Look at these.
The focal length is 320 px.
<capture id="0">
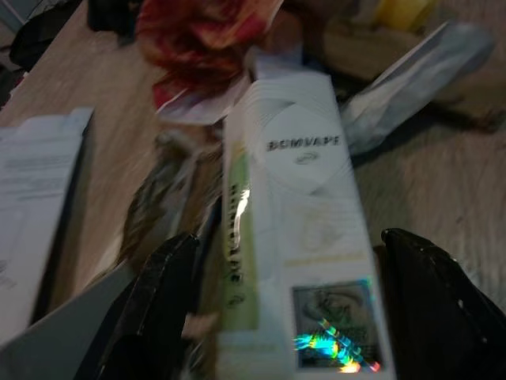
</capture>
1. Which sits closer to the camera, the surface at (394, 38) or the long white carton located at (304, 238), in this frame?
the long white carton located at (304, 238)
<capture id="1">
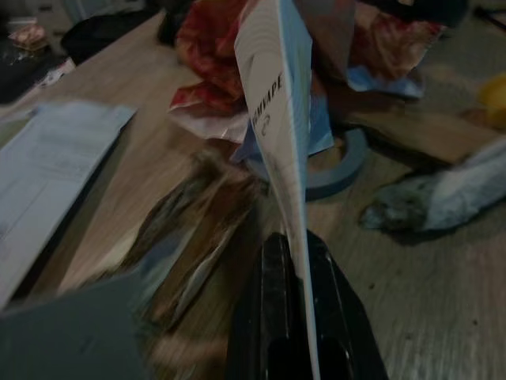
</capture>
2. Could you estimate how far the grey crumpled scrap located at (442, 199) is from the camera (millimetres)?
136 millimetres
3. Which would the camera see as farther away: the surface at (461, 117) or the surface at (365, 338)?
the surface at (461, 117)
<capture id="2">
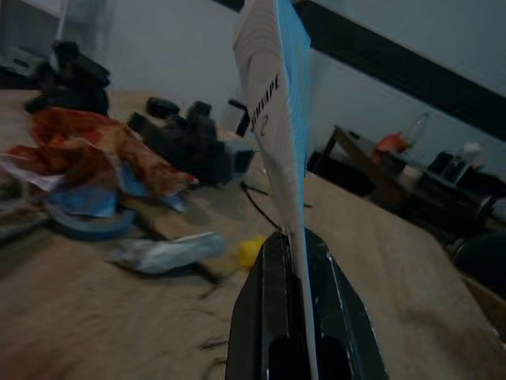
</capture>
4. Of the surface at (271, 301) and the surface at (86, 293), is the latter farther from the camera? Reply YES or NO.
YES
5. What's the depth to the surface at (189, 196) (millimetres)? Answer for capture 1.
142 millimetres
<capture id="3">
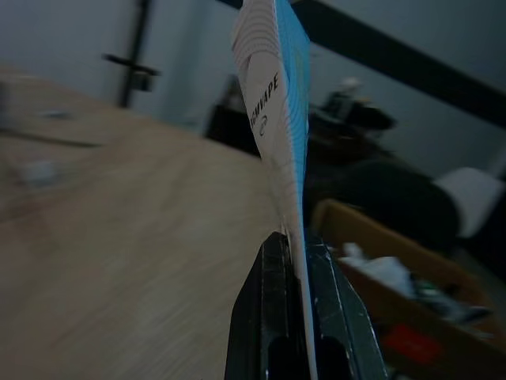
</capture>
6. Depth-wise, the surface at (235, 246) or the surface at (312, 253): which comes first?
the surface at (312, 253)
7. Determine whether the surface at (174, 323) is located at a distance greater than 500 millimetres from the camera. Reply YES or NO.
NO
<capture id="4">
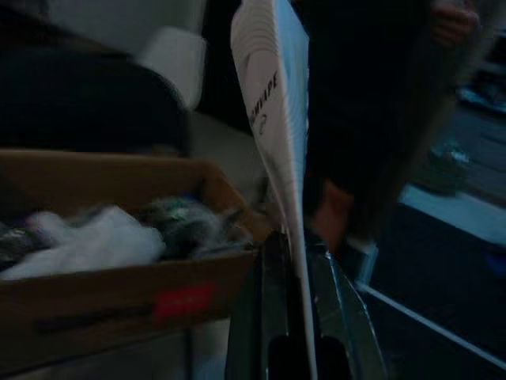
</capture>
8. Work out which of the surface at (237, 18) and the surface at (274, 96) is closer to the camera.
the surface at (274, 96)
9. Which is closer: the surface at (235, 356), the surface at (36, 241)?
the surface at (235, 356)
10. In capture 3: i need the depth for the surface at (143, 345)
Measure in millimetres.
199 millimetres
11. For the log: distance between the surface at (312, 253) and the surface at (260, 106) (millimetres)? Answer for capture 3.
56 millimetres
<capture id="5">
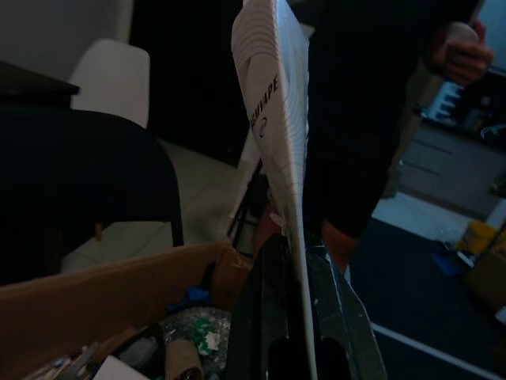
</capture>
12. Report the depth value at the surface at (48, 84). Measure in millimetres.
880 millimetres
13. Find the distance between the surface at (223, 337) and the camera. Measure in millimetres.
385 millimetres
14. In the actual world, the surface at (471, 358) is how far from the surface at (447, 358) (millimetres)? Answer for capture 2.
40 millimetres
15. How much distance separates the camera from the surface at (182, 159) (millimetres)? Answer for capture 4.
642 millimetres
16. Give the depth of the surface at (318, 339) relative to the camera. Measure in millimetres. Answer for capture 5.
66 millimetres
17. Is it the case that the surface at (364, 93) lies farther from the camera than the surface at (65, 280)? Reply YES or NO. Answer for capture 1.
YES
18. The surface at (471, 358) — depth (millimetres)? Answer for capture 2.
311 millimetres
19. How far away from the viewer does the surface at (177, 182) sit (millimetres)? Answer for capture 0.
138 millimetres
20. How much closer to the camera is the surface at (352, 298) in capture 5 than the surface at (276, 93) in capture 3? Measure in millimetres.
31 millimetres
